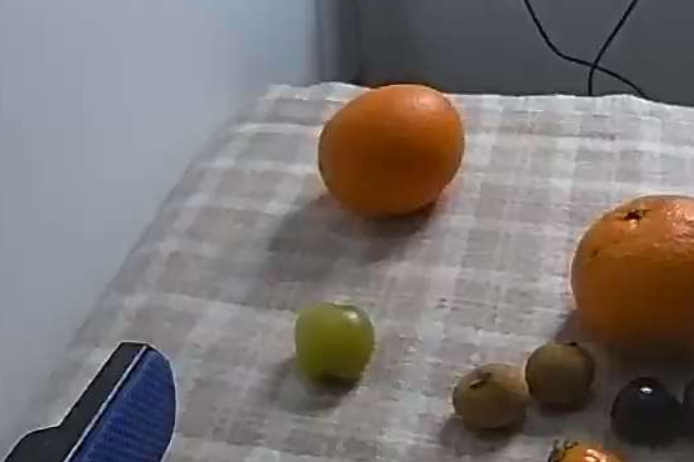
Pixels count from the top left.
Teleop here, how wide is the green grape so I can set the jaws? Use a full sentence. In reality, the green grape is 1.3 in wide.
